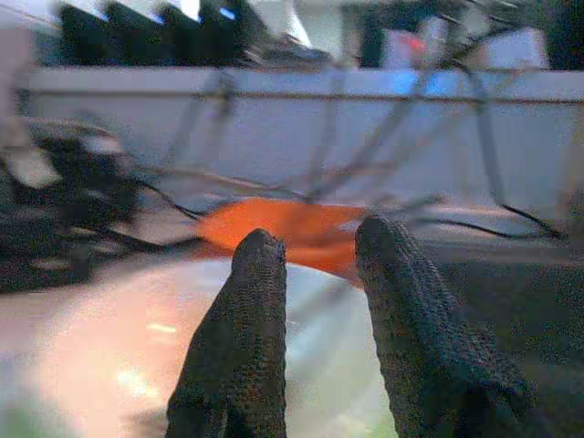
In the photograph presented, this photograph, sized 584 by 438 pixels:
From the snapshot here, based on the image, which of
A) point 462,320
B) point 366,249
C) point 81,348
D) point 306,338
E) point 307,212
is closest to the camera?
point 462,320

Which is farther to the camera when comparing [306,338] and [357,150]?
[357,150]

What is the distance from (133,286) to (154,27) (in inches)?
22.67

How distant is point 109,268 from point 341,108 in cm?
38.4

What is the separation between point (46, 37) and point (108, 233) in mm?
474

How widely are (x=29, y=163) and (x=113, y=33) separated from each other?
0.273 meters

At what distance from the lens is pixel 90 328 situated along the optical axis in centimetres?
18.9

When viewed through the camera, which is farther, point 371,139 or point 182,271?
point 371,139

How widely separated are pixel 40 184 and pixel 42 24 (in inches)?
14.79

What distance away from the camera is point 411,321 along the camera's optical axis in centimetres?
6.4

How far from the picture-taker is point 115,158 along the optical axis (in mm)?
565

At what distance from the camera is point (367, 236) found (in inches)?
3.79

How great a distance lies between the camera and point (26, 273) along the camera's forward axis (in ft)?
1.199

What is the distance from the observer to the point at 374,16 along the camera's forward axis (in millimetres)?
576

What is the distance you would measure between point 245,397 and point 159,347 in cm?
17.7

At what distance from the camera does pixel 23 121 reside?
644mm

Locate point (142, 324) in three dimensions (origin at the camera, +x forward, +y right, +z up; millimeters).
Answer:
(212, -88, -58)

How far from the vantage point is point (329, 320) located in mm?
218

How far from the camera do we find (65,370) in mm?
163

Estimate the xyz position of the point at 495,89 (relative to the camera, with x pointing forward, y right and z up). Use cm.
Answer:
(50.4, 28.1, 18.7)

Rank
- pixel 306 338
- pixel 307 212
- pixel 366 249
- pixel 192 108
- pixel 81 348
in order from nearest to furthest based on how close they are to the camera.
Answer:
pixel 366 249 < pixel 81 348 < pixel 306 338 < pixel 307 212 < pixel 192 108

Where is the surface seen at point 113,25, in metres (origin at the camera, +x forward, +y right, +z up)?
(0.613, -0.307, 0.339)

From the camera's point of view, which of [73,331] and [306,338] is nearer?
[73,331]
